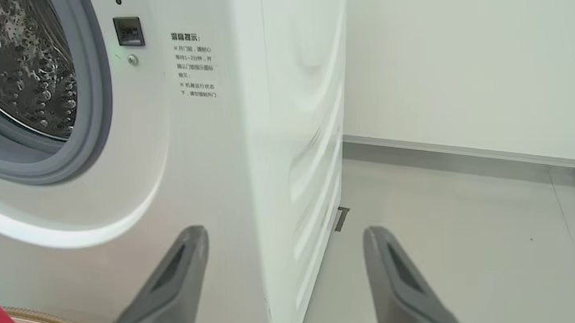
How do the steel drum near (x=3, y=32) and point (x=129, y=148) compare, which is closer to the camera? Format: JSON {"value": "point (x=129, y=148)"}
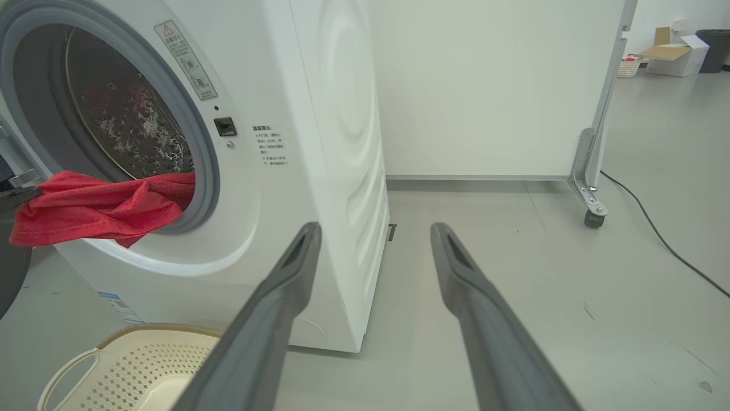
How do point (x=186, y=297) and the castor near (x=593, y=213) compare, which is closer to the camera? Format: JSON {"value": "point (x=186, y=297)"}
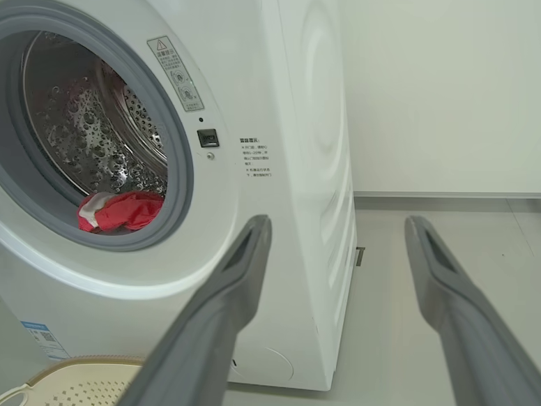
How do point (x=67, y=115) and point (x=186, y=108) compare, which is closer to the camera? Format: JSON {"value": "point (x=186, y=108)"}
